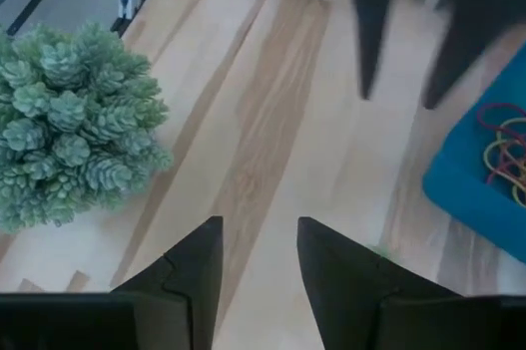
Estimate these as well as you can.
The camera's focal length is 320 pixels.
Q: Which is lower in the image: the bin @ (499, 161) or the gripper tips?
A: the gripper tips
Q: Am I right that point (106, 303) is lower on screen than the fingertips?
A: yes
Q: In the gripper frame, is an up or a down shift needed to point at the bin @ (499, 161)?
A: down
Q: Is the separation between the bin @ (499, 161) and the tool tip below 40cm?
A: yes
